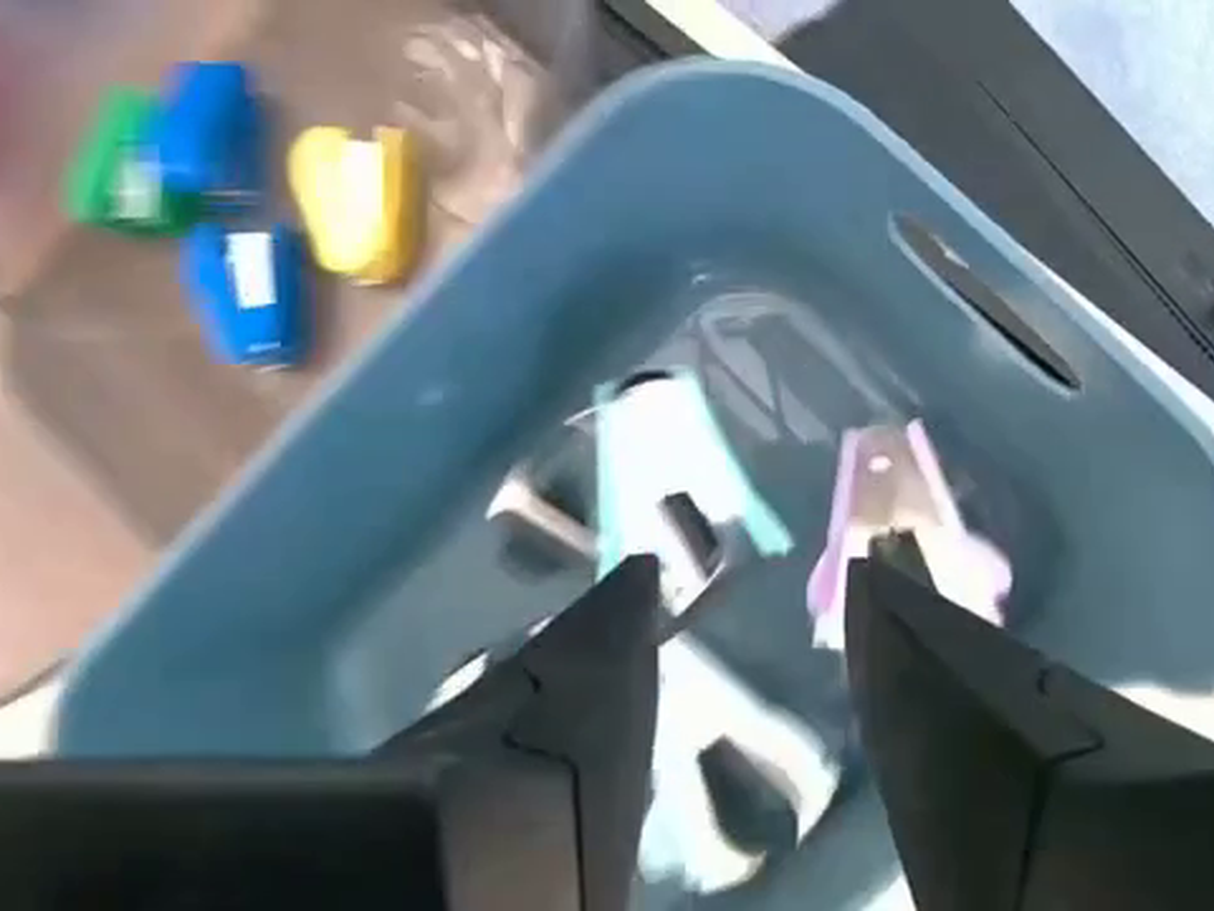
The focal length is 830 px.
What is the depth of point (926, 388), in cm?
19.6
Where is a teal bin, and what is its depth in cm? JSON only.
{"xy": [732, 239], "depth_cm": 19.1}
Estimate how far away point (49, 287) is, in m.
0.244
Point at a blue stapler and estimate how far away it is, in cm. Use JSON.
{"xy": [244, 264], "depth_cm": 21.7}
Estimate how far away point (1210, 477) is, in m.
0.128
